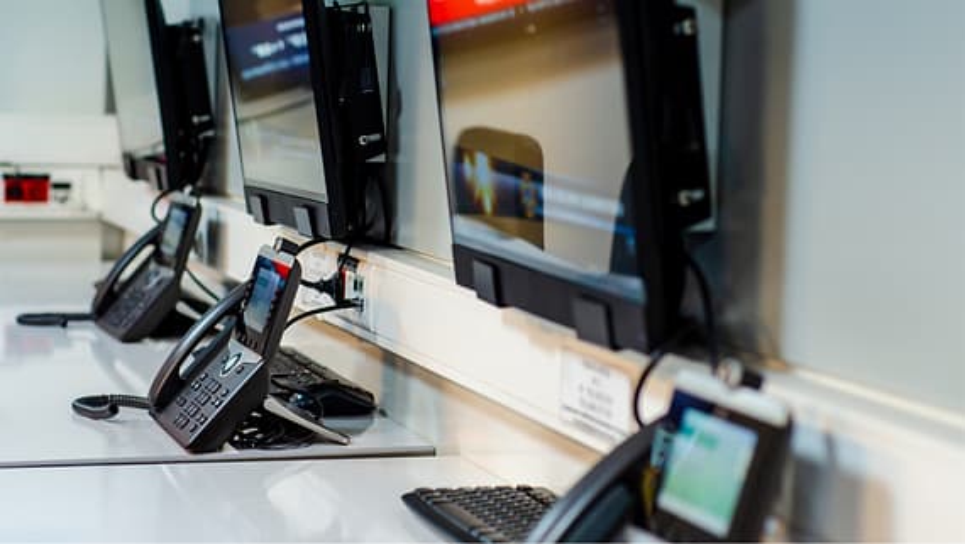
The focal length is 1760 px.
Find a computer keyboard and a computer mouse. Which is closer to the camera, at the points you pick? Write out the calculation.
Computer keyboard: at (483, 510), depth ≈ 177.2 cm
Computer mouse: at (342, 399), depth ≈ 218.4 cm
Compare the depths: 177.2 < 218.4
Closer: computer keyboard
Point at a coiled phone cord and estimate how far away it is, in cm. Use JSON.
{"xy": [109, 405], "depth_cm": 214.4}
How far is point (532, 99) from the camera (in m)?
1.727
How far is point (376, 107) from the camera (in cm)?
218.7
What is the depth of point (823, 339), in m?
1.580
